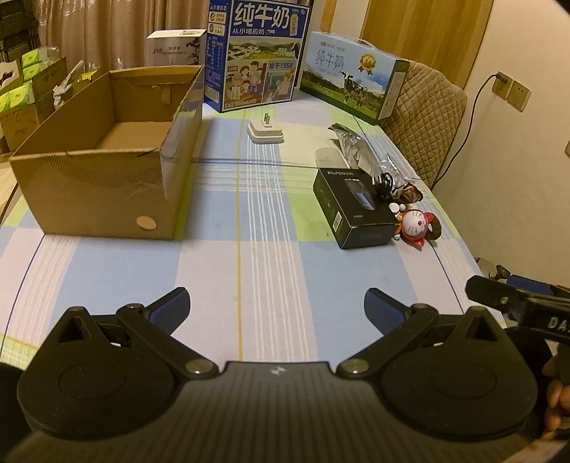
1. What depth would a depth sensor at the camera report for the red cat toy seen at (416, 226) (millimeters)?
343
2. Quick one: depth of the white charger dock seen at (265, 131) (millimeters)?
486
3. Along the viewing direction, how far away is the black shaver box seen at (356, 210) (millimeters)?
333
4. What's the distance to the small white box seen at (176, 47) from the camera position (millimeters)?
472
